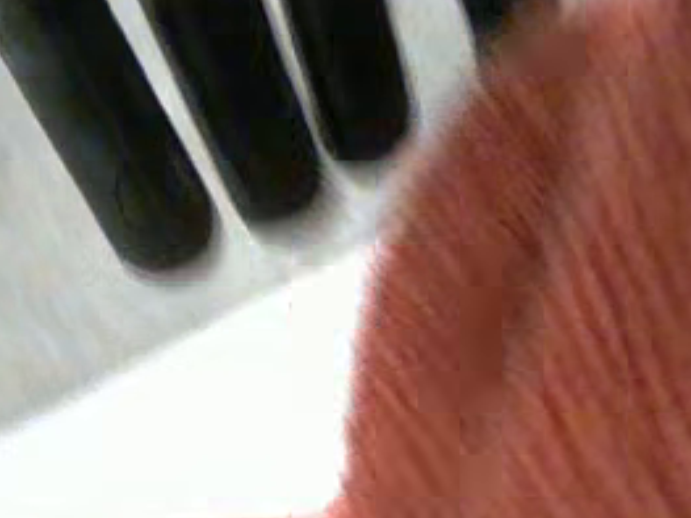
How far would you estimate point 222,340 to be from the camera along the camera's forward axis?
73.7cm

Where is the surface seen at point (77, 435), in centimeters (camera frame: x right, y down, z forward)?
(-17.2, 11.5, 68.6)

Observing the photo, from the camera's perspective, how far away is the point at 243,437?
57.5cm

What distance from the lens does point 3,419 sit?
2.178 feet

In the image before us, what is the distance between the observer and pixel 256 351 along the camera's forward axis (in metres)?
0.737

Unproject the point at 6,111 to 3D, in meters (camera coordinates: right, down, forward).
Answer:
(-0.206, -0.090, 0.663)

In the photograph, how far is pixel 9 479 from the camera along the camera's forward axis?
2.170ft

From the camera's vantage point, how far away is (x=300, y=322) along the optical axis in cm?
76.8

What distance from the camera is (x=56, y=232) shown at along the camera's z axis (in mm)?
679

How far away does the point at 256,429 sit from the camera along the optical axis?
0.575m

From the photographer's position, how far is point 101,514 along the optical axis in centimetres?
54.2
